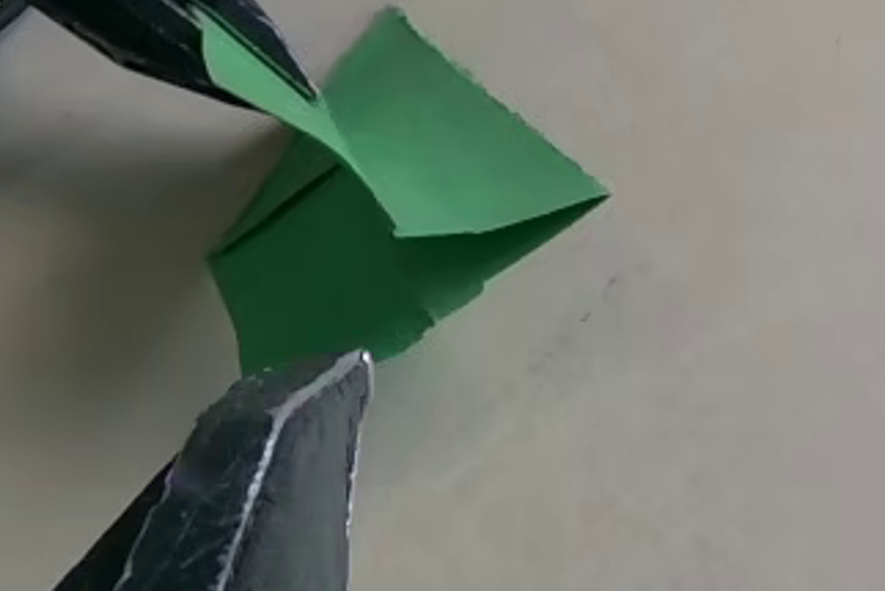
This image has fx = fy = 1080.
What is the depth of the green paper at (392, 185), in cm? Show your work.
Physical span ≈ 7.2 cm
Opposite edges: (260, 193), (587, 174)
Span in the image = sqrt((587 - 260)^2 + (193 - 174)^2) = 328 px
Depth = focal length * physical span / span in the image = 1080 * 7.2 / 328 = 23.7 cm
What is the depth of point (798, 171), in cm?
23.5
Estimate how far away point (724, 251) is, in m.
0.220
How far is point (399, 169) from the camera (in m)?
0.225
